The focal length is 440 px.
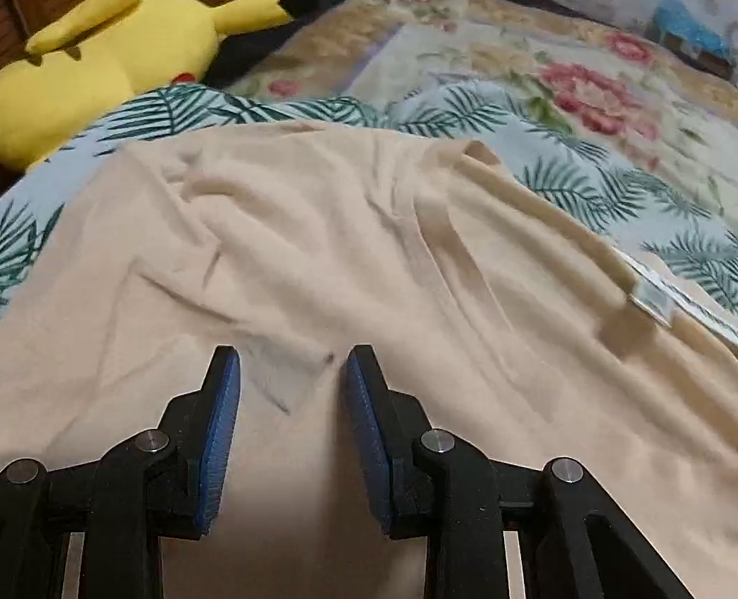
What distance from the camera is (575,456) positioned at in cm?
11.4

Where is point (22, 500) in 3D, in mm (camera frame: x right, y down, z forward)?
(-58, 39, 53)

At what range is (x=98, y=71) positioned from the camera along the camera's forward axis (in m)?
0.407

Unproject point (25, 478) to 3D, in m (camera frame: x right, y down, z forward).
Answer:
(-0.062, 0.037, 0.059)

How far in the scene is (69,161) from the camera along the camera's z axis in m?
0.195

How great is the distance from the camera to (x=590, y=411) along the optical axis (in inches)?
4.74

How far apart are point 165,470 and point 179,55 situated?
559 mm

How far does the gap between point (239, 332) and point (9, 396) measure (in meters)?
0.087

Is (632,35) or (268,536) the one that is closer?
(268,536)

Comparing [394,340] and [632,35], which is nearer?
[394,340]

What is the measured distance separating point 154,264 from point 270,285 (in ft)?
0.147

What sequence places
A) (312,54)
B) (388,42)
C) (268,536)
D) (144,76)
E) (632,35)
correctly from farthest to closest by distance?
(632,35) > (388,42) > (312,54) > (144,76) > (268,536)

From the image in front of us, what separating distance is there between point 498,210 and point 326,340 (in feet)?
0.259

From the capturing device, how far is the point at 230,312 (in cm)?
13.8

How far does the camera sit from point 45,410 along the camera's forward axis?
0.112 m

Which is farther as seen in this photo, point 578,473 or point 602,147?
point 602,147

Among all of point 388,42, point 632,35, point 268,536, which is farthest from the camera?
point 632,35

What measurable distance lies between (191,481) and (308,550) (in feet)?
0.162

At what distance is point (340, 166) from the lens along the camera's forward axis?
0.170 metres

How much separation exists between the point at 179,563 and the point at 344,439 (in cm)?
5.9

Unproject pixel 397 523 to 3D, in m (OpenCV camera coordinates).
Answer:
(0.007, 0.041, 0.073)

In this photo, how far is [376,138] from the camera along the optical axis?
0.177 metres

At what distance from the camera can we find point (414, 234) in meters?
0.153
